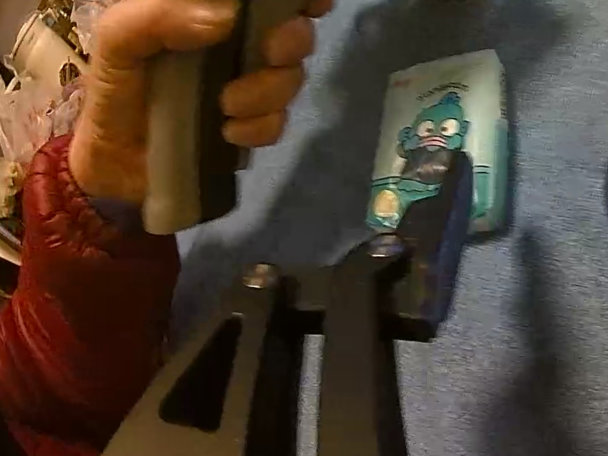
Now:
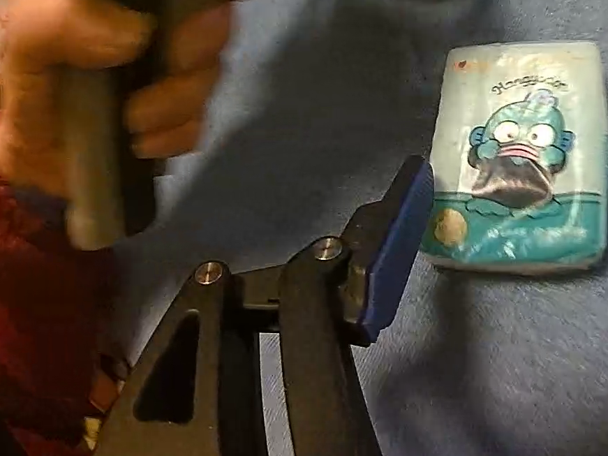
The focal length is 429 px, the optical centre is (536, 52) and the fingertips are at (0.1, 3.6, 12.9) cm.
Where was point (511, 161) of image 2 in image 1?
[428, 149]
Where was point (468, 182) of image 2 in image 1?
[398, 169]
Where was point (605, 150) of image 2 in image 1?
[498, 132]
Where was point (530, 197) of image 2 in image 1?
[441, 174]
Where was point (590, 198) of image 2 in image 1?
[481, 170]
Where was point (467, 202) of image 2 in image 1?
[397, 183]
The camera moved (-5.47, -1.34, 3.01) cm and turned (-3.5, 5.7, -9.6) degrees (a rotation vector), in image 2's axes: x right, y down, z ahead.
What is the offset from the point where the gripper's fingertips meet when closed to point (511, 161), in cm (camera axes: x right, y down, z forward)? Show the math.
Same point in image 1: (428, 149)
Lens distortion: small
Without the rotation = (428, 149) rotated by (3.5, -5.7, 9.6) degrees = (370, 101)
Shift in x = 370 - 511 = -141 px
Pixels from centre = 370 - 536 = -166 px
Depth = (focal length × move right - pixels from centre × move ahead) / shift = (429 × (-5.47) - (-166) × 3.01) / (-141) = (-2346.63 - (-499.66)) / (-141) = -1846.97 / (-141) = 13.1 cm
Right of the camera = (x - centre x) × depth / focal length = (511 - 536) × 13.1 / 429 = -0.8 cm
Down from the camera = (y - centre y) × depth / focal length = (161 - 52) × 13.1 / 429 = 3.3 cm
From the fingertips = (right, down, depth) - fingertips = (-0.8, 3.3, 13.1) - (0.1, 3.6, 12.9) = (-0.9, -0.3, 0.2) cm
Would closing now pinch that exact spot? yes
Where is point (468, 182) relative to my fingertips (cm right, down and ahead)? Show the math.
Same point in image 1: (398, 169)
Lens distortion: small
Without the rotation = (398, 169) rotated by (3.5, -5.7, 9.6) degrees = (335, 117)
Shift in x = 335 - 468 = -133 px
Pixels from centre = 335 - 536 = -201 px
Depth = (focal length × move right - pixels from centre × move ahead) / shift = (429 × (-5.47) - (-201) × 3.01) / (-133) = (-2346.63 - (-605.01)) / (-133) = -1741.62 / (-133) = 13.1 cm
Right of the camera ≈ -2.2 cm
Down from the camera ≈ 4.1 cm
From the fingertips = (right, down, depth) - fingertips = (-2.2, 4.1, 13.1) - (0.1, 3.6, 12.9) = (-2.3, 0.5, 0.2) cm
Would closing now pinch that exact spot? maybe
